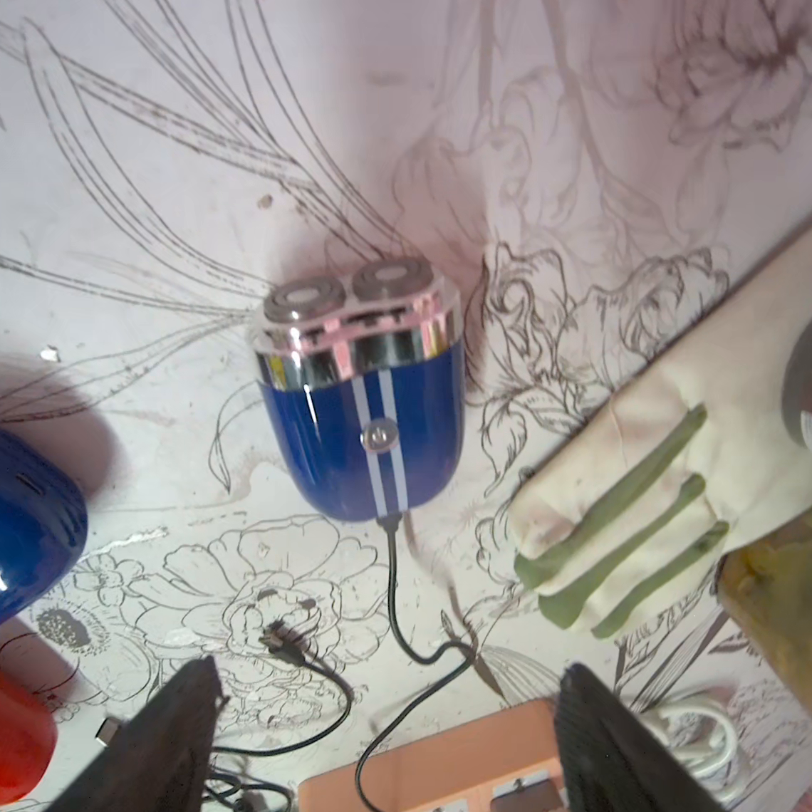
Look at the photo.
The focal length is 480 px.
Q: How much space is there between your fingertips and the blue shaver seen at (362, 342)?
A: roughly 7.1 cm
